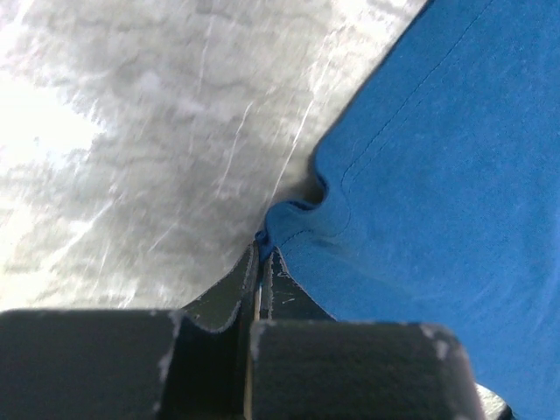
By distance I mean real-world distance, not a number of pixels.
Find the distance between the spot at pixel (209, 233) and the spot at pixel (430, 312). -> 0.144 m
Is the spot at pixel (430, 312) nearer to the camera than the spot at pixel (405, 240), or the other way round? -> the spot at pixel (405, 240)
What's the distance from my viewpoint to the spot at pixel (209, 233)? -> 0.144 m
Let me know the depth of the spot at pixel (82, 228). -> 0.126 m
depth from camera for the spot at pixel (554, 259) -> 0.212 m
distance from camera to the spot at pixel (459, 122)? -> 0.151 m
